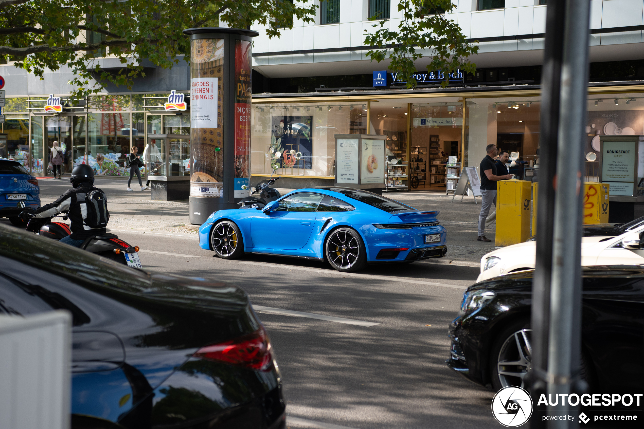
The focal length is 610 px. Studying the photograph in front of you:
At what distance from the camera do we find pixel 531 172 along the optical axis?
68.1 feet

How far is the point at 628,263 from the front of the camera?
6398 mm

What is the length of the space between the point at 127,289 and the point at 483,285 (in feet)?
9.41

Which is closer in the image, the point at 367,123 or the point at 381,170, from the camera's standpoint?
the point at 381,170

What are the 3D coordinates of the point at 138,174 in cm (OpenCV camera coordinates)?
(-733, -160, 2442)

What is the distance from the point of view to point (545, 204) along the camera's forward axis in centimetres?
199

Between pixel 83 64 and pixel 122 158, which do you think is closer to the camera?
pixel 83 64

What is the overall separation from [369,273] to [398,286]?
3.77 feet

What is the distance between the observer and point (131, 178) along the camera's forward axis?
24172 mm

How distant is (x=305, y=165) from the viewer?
84.7 ft

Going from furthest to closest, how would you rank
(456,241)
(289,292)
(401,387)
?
(456,241), (289,292), (401,387)

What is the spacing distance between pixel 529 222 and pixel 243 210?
5.24 metres

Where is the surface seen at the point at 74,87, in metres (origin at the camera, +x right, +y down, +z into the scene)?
(-12.59, -6.45, 31.16)

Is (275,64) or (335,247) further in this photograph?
(275,64)

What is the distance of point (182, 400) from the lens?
228 cm

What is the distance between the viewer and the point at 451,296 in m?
7.95

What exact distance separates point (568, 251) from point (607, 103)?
20.9m

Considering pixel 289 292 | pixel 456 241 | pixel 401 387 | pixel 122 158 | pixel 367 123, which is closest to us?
pixel 401 387

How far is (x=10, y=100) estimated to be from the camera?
3394 centimetres

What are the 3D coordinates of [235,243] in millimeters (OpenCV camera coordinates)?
(-1496, 495, 10594)

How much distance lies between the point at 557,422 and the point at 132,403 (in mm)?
1474

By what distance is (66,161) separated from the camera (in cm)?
3262

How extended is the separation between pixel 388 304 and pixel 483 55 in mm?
16948
